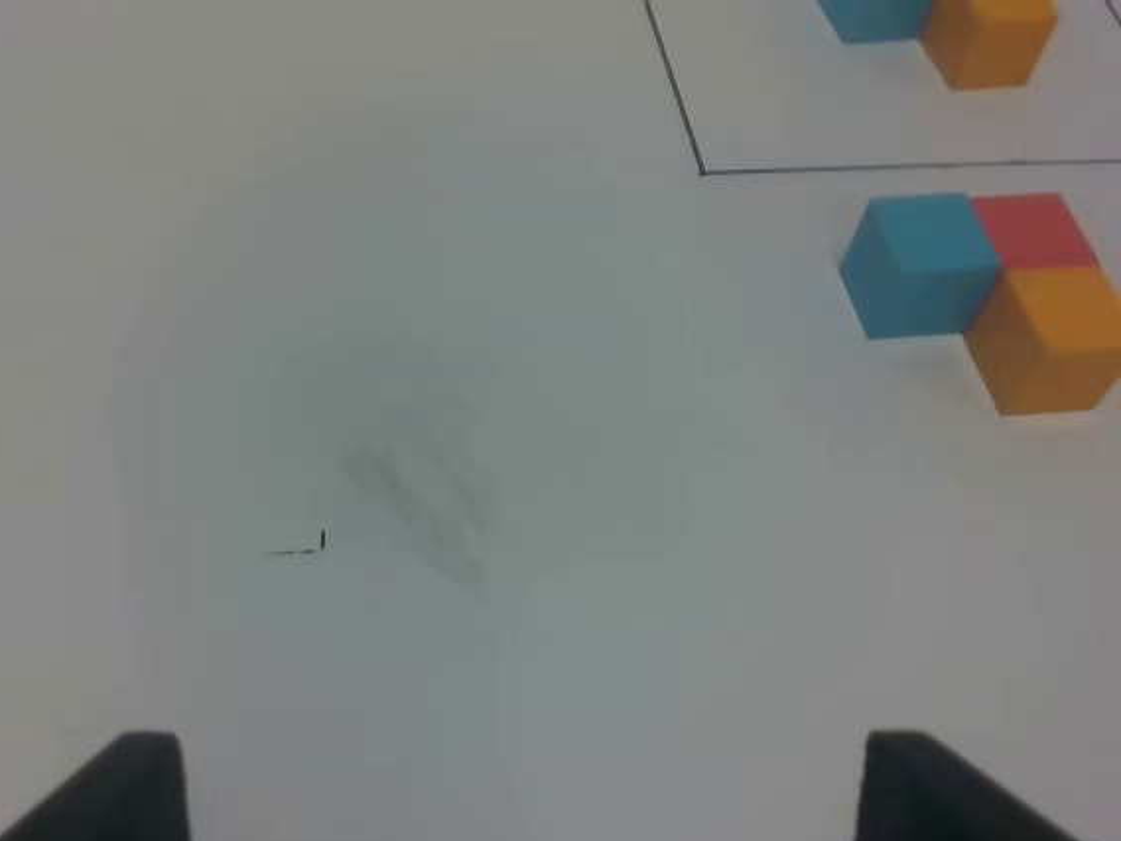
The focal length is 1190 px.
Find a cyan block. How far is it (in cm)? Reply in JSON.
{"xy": [921, 266], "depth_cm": 43.5}
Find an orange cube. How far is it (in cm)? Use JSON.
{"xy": [984, 44], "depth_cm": 53.4}
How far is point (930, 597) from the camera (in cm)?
39.2
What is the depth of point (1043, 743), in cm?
36.4
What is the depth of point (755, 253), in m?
0.480
